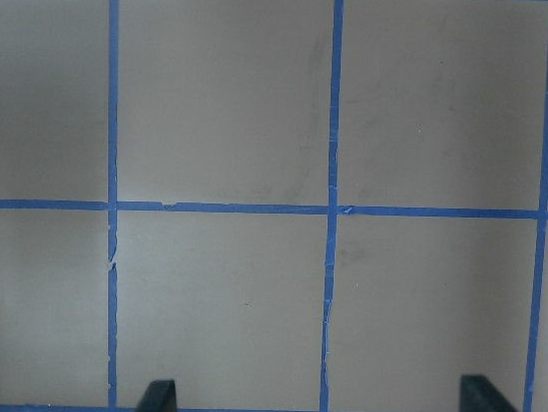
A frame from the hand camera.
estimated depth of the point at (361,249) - 52.1 cm
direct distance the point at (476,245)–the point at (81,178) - 44.6 cm
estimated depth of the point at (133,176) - 51.6 cm
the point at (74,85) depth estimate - 51.2 cm
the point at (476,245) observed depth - 52.0 cm
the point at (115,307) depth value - 52.3 cm
